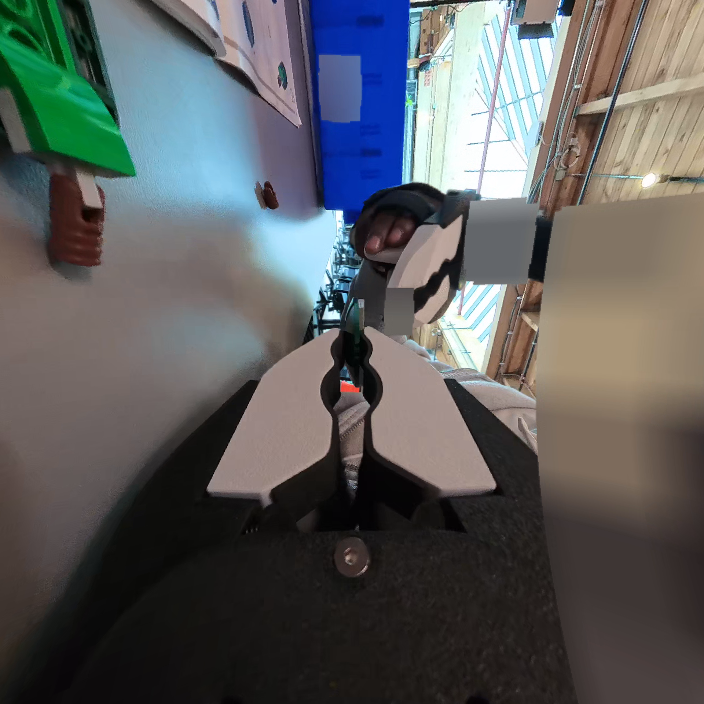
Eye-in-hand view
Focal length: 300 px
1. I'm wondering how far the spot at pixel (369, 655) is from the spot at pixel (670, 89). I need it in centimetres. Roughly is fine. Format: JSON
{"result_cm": 399}
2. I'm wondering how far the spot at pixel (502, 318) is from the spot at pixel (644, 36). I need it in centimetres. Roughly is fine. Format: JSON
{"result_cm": 306}
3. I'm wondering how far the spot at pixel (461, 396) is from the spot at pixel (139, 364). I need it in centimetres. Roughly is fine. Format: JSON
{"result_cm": 9}
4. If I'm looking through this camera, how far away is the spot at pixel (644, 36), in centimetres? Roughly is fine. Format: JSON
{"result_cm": 277}
